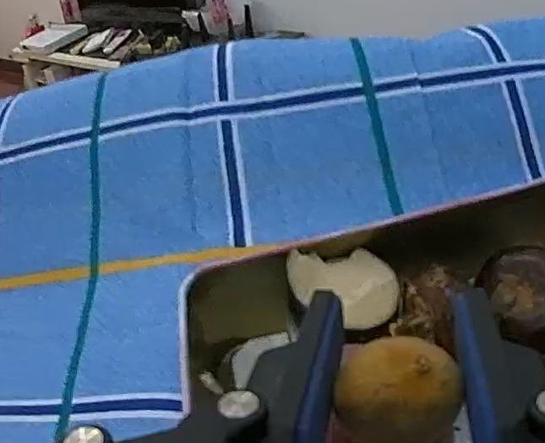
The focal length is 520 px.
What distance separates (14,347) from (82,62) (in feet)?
5.700

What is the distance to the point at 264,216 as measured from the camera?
0.256 metres

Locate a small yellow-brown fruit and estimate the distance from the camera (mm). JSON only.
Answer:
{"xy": [400, 398], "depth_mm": 94}

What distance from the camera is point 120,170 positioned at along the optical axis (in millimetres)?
274

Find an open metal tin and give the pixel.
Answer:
[198, 318]

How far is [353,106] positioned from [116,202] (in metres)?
0.136

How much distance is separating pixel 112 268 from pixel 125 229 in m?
0.022

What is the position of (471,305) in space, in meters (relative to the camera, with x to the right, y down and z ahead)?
(0.043, 0.019, 0.106)

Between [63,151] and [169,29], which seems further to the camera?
[169,29]

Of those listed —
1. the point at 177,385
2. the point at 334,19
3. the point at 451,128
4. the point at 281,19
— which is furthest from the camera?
the point at 281,19

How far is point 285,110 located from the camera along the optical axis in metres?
0.268

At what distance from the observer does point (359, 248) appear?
17.9cm

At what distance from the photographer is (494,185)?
0.245m

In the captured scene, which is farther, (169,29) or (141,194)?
(169,29)

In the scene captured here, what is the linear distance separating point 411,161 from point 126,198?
151 millimetres

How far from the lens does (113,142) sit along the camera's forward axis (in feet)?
0.916

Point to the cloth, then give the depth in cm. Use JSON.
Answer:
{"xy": [75, 191], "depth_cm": 27.5}

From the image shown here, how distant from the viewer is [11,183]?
0.284 meters

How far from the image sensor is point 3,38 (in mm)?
3291

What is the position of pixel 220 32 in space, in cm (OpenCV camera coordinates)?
(-17.8, -56.6, 150.7)
